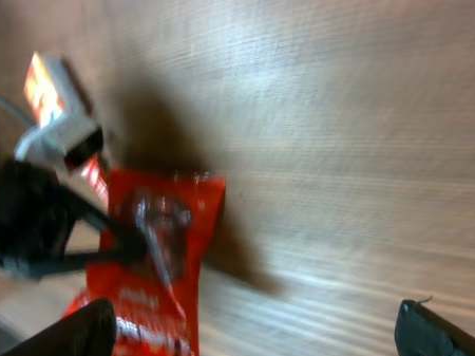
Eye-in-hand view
> How big is the sideways gap from the hand to the red packet at 166,205, and which way?
Roughly 0.07 metres left for the red packet at 166,205.
> Depth estimate for the red packet at 166,205, please.
The red packet at 166,205 sits about 0.26 metres away.
